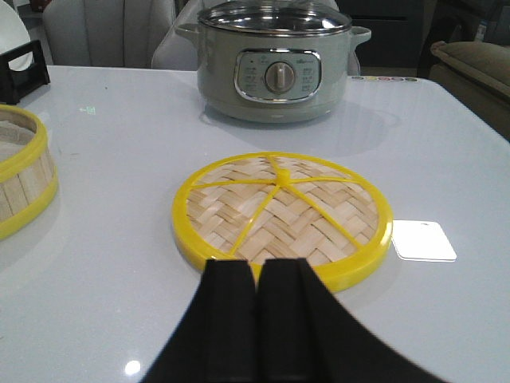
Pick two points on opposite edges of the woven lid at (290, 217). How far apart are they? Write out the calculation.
True size ≈ 20.9 cm
Opposite edges: (175, 199), (389, 234)
Size in the image = sqrt((389 - 175)^2 + (234 - 199)^2) = 217 px
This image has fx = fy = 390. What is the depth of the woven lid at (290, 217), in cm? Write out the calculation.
Distance = focal length * true size / size in the image = 390 * 20.9 / 217 = 37.6 cm
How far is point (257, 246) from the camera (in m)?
0.331
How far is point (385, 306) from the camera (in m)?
0.315
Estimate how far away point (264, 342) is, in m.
0.083
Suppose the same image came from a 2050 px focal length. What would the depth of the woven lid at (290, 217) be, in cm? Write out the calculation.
Distance = focal length * true size / size in the image = 2050 * 20.9 / 217 = 197.4 cm
